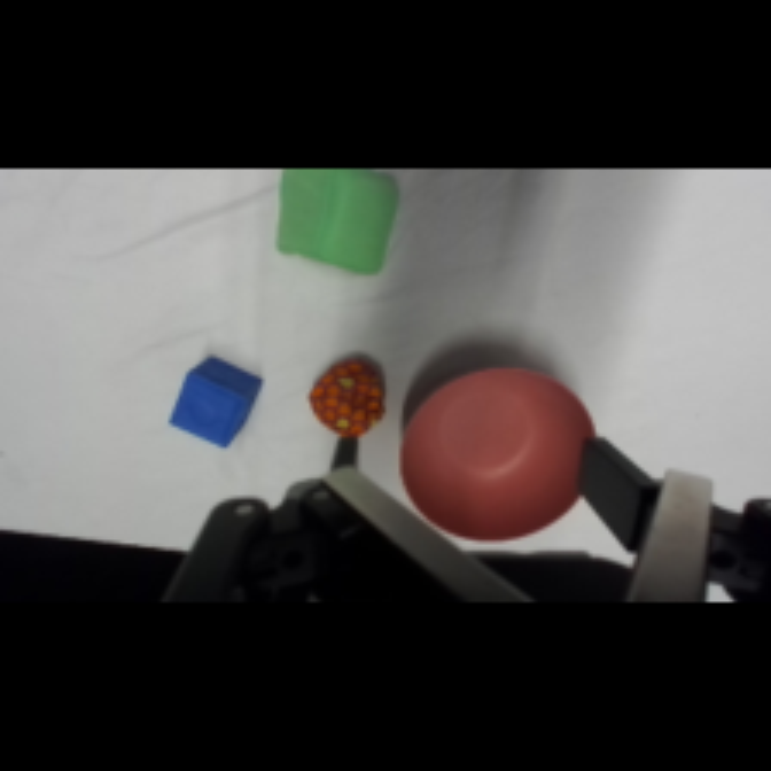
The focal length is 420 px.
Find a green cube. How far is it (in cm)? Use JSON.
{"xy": [339, 218], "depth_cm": 32.5}
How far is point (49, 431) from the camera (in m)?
0.439
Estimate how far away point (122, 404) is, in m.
0.428
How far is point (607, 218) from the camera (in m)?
0.368
